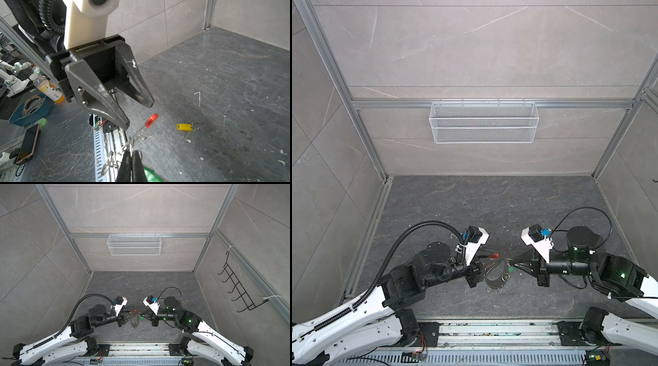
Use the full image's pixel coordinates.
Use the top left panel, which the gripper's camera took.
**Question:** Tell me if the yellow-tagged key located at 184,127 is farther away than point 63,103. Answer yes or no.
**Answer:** No.

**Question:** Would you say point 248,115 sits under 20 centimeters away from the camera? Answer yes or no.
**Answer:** No.

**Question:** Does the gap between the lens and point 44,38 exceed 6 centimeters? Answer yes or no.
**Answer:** Yes.

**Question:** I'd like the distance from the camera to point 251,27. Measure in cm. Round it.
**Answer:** 61 centimeters.

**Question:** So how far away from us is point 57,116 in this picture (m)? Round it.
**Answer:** 0.58 meters.

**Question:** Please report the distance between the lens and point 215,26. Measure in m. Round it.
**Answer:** 0.77 meters.

